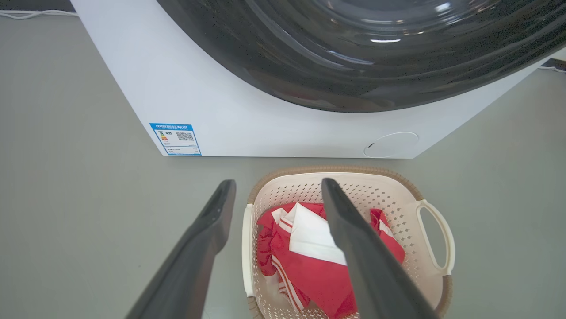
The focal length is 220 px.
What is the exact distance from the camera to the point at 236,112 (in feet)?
1.121

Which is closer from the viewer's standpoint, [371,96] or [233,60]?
[233,60]

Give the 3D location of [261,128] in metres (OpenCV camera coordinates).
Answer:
(-0.033, -0.042, 0.387)

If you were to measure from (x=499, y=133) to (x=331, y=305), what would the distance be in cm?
79.4

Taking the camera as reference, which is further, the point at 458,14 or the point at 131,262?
the point at 131,262

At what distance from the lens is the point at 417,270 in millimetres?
346

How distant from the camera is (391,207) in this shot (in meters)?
0.404

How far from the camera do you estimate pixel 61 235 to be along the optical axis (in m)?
0.376

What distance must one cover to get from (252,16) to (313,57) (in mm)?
79

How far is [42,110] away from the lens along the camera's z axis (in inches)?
19.16

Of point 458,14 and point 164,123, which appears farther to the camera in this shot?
point 164,123

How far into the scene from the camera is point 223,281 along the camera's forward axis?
38.0cm

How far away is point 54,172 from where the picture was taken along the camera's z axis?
42.6 centimetres

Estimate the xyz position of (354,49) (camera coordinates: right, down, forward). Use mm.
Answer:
(85, -117, 243)

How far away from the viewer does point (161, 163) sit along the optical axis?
468 millimetres

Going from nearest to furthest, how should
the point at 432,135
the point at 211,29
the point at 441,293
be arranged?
the point at 211,29, the point at 441,293, the point at 432,135

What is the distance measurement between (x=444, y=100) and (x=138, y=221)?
1.913 ft

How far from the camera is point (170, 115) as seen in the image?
343 mm

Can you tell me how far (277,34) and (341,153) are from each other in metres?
0.334

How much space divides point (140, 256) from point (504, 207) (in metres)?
0.873

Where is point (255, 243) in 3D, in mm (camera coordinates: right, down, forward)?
(-42, 154, 365)

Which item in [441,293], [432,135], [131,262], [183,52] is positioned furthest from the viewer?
[432,135]

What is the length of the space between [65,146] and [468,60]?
72.7cm
